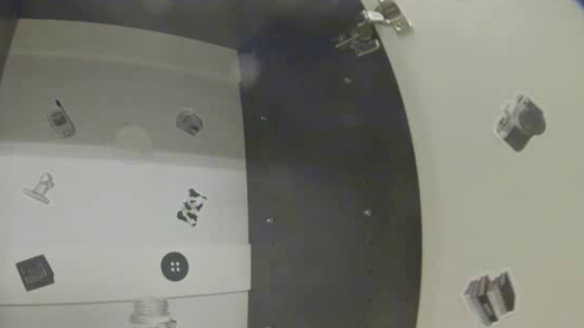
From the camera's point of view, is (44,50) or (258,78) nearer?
(44,50)

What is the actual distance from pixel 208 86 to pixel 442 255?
17.30 inches

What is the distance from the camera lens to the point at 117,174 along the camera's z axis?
0.40 metres

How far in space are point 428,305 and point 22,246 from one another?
1.463 feet

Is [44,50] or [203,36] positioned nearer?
[44,50]

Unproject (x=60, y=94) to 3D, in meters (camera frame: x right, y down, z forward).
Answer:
(-0.298, -0.127, 0.382)

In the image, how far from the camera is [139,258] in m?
0.38

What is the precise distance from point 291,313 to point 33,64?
1.750 ft

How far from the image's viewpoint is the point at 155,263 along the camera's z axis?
0.40 meters

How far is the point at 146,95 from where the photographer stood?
0.47 m

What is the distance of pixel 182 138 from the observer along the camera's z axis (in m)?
0.48

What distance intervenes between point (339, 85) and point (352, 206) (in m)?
0.16

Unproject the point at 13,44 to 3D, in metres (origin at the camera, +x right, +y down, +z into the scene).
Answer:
(-0.368, -0.235, 0.353)

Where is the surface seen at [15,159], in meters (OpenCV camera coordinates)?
(-0.328, -0.026, 0.318)

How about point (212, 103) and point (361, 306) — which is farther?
point (212, 103)

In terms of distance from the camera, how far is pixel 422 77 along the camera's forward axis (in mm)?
313

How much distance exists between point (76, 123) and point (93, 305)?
0.910 ft

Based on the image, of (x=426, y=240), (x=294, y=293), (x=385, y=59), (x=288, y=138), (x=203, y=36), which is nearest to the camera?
(x=426, y=240)

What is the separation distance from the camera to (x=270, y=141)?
0.50 meters

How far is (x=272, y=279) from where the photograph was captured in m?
0.45

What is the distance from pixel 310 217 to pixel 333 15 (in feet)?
0.98

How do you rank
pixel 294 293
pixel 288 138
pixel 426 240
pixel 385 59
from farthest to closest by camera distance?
pixel 288 138, pixel 294 293, pixel 385 59, pixel 426 240

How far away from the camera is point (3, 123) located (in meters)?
0.32
